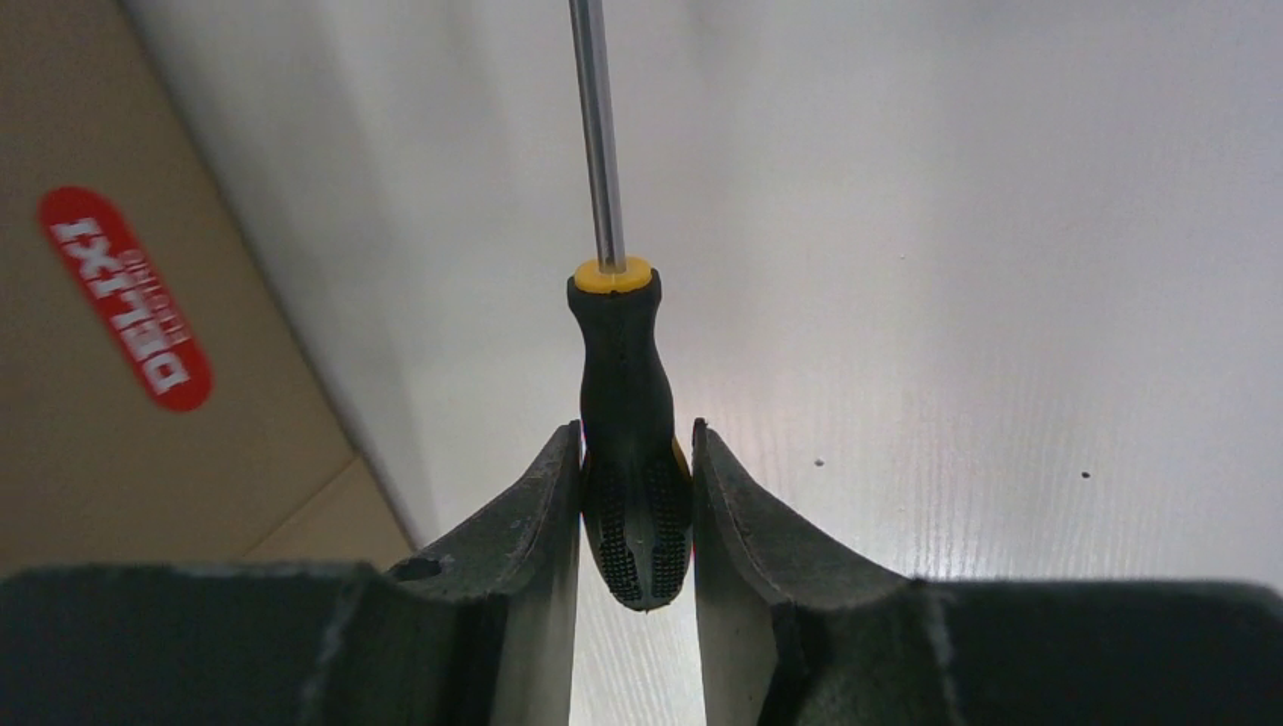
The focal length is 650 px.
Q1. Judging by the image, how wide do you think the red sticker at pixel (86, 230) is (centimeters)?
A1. about 2.3 cm

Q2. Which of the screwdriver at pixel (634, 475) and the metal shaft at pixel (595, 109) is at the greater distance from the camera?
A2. the screwdriver

